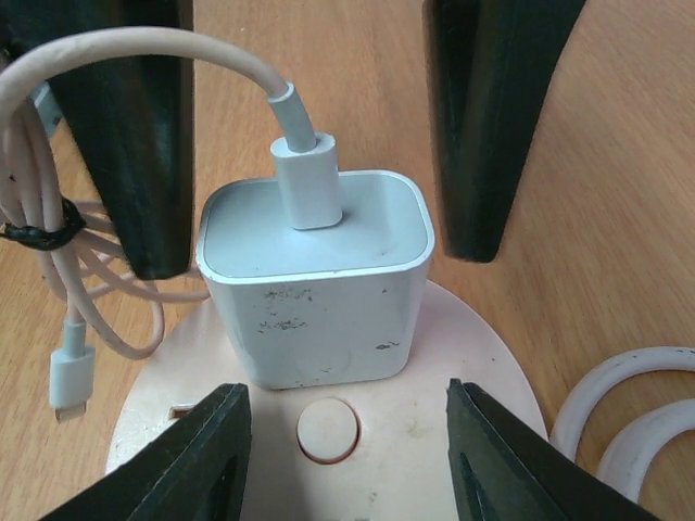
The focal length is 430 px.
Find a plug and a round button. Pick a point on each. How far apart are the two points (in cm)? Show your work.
Plug: pixel (71, 384), depth ≈ 9.5 cm
Round button: pixel (327, 428), depth ≈ 9.8 cm
Offset across the image ≈ 5.9 cm
Depth offset = 9.8 - 9.5 = 0.3 cm
Straight-line distance = √(offset across the image² + depth offset²) = √(5.9² + 0.3²) = 5.9 cm
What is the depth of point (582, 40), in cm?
26.3
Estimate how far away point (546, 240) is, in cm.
16.7
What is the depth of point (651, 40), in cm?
26.0
